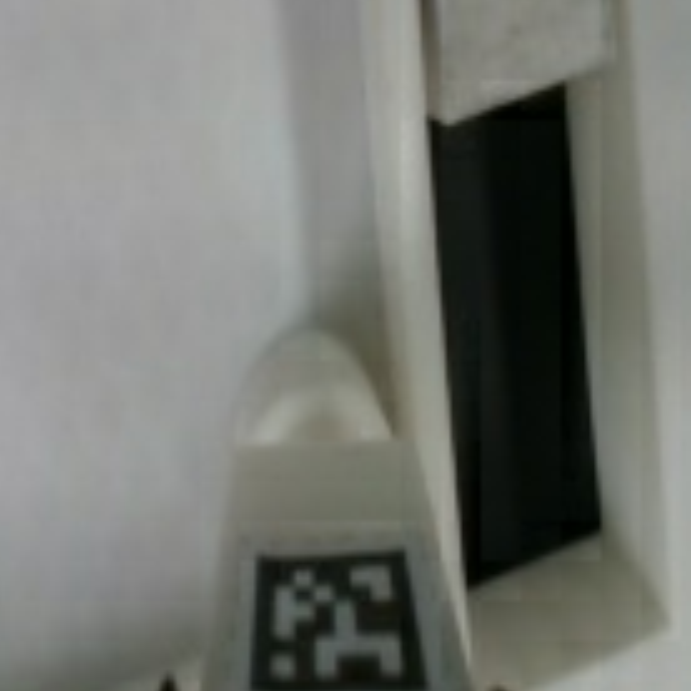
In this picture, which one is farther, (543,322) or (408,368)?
(543,322)

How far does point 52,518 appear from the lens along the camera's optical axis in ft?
0.529

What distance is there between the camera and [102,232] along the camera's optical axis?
15.6 cm

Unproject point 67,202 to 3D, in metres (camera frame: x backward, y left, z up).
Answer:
(-0.154, 0.055, 0.016)

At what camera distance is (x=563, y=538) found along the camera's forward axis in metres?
0.183

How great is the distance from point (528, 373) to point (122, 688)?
9.6 centimetres

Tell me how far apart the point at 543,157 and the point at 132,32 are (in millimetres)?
86

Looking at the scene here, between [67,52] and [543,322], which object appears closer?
[67,52]

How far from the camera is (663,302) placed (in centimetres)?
14.7

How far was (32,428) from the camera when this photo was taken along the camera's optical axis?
15.8 centimetres

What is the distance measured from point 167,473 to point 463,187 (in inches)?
2.78

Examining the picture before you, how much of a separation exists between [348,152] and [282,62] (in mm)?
17

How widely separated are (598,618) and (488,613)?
0.023 meters

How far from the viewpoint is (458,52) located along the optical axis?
137mm

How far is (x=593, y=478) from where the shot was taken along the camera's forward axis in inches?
7.18

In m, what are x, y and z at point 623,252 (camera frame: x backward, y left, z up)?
(-0.152, -0.052, 0.010)

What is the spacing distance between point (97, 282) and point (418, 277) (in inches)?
2.53

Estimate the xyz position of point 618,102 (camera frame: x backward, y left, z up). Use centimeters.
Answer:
(-14.6, -4.9, 2.4)

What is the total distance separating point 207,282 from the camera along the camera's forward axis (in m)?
0.160

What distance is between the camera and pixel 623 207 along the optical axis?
0.150 metres
